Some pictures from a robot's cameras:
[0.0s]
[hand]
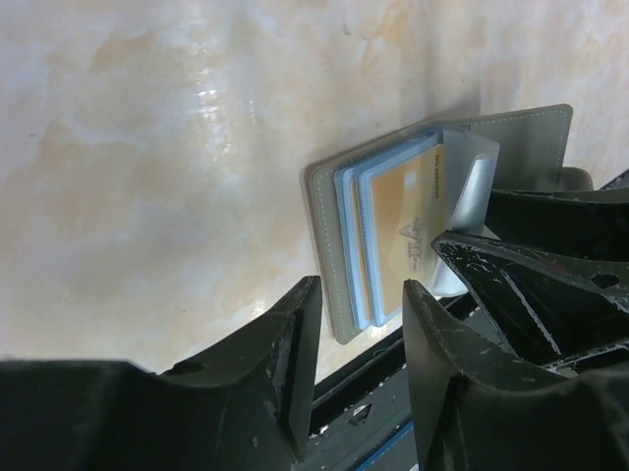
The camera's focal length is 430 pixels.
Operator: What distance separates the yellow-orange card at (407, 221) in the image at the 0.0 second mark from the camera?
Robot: approximately 21.8 cm
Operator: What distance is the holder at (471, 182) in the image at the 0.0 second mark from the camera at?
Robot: approximately 19.3 cm
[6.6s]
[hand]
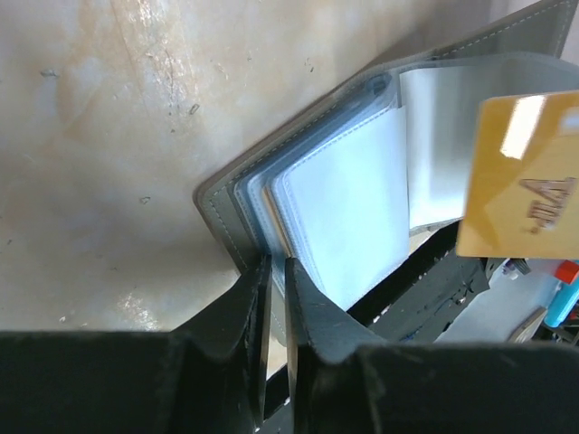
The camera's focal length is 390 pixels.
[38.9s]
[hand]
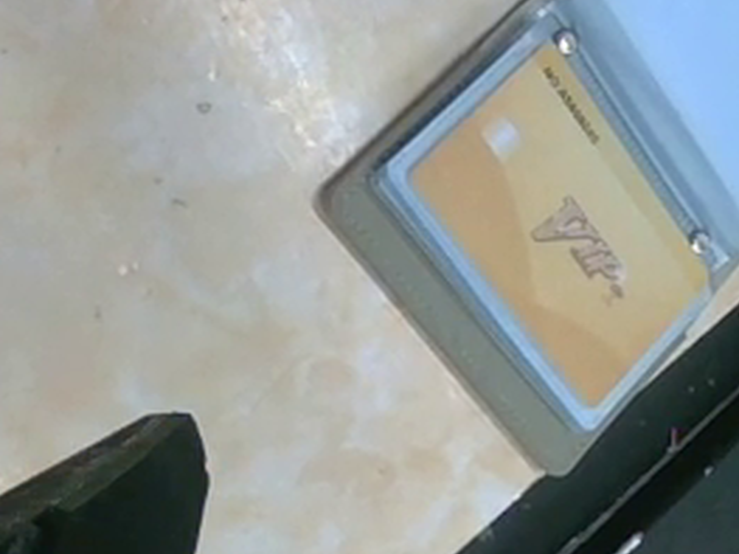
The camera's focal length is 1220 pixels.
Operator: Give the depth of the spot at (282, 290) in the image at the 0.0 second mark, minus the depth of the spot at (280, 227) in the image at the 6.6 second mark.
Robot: 6.8 cm
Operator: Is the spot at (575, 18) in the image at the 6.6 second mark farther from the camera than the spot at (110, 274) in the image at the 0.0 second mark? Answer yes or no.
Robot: yes
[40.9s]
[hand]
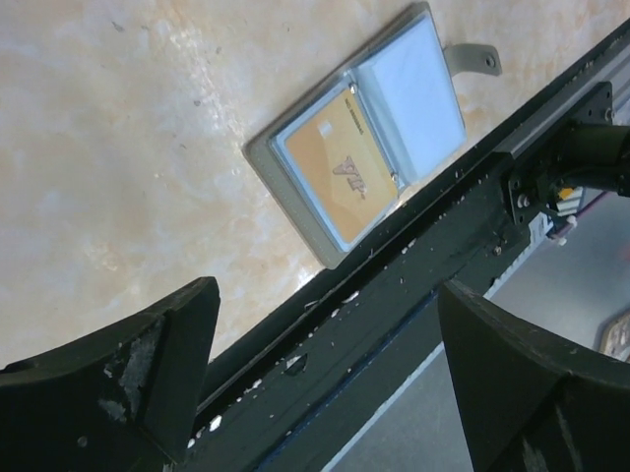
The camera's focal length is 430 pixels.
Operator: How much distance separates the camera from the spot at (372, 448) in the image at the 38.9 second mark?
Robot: approximately 31.3 cm
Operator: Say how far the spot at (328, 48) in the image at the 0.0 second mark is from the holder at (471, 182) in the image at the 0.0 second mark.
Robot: approximately 8.7 cm
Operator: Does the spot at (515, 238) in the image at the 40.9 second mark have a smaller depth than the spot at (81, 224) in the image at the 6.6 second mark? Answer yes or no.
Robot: no
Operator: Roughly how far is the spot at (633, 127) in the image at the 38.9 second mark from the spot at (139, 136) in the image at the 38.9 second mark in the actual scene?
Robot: approximately 12.9 cm
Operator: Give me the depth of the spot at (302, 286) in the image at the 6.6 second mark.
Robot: approximately 11.1 cm
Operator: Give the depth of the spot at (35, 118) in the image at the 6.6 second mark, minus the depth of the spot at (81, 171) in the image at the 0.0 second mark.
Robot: -5.5 cm
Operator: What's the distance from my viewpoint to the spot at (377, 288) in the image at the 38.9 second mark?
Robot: approximately 31.1 cm
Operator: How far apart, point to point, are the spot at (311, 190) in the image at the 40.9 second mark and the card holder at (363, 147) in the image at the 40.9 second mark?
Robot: approximately 4.5 cm
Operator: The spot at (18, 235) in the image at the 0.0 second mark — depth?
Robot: approximately 13.3 cm
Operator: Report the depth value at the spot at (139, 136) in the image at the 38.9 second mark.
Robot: approximately 28.4 cm
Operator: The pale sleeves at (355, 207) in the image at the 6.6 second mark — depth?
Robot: approximately 15.4 cm
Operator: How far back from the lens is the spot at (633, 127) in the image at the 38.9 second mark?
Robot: approximately 32.3 cm
